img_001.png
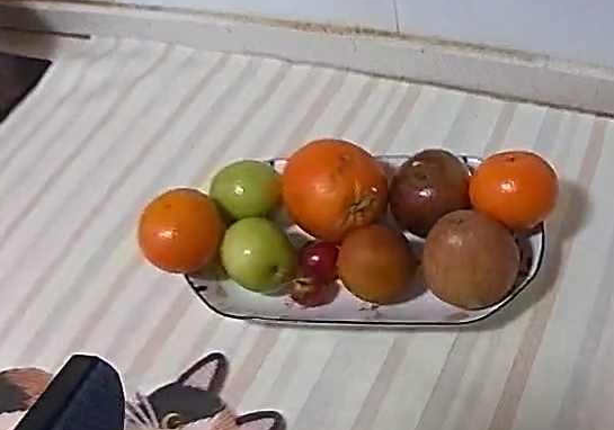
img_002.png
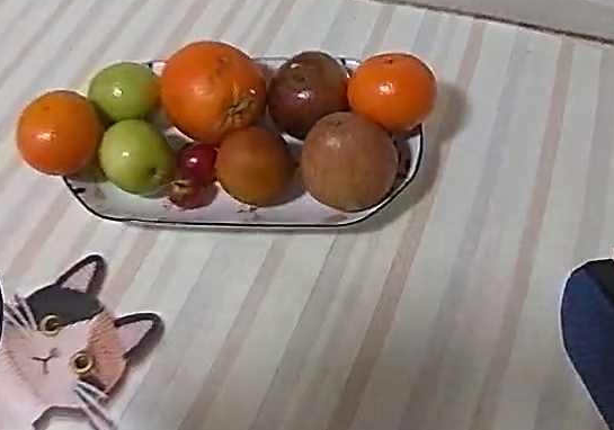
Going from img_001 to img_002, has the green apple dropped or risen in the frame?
Risen
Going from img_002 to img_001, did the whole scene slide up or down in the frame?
Down
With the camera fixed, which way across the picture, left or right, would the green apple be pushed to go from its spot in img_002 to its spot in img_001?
Right
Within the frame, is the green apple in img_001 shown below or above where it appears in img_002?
Below
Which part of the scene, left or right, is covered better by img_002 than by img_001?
Right
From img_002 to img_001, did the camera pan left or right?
Left
